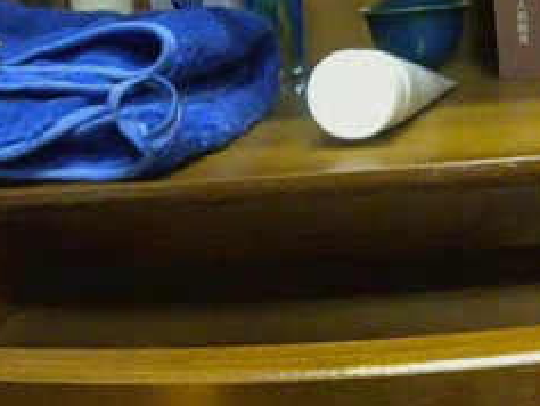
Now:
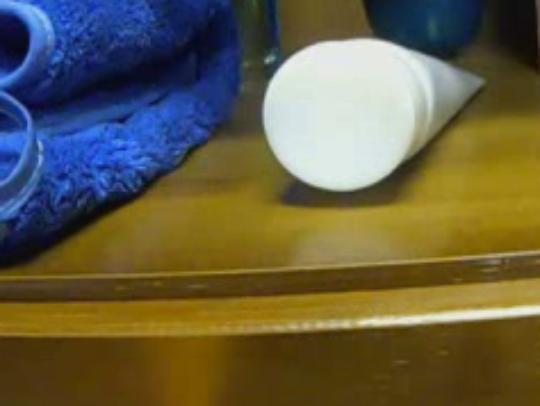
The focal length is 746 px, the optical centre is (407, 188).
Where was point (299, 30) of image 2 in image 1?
[320, 44]
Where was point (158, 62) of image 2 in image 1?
[228, 66]
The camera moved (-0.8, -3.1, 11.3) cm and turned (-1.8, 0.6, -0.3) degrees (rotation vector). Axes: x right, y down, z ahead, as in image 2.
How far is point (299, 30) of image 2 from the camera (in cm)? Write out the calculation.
Match in image 1: (320, 44)
Lens distortion: too large to triangulate
Depth by eye ≈ 46.0 cm
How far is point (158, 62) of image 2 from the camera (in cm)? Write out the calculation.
Match in image 1: (228, 66)
Lens distortion: too large to triangulate
Depth by eye ≈ 22.5 cm
